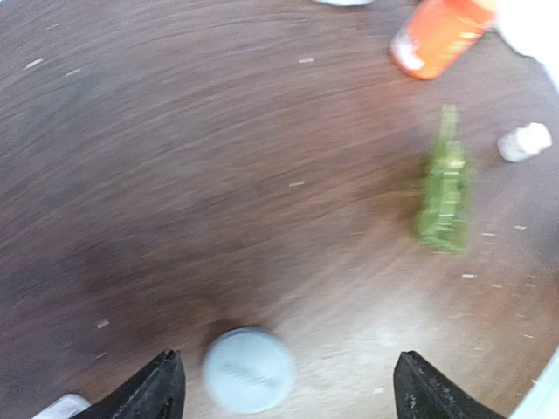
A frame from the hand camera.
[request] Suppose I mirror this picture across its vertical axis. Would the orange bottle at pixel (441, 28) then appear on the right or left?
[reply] left
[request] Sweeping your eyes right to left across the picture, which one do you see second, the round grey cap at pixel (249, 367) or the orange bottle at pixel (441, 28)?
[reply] the round grey cap
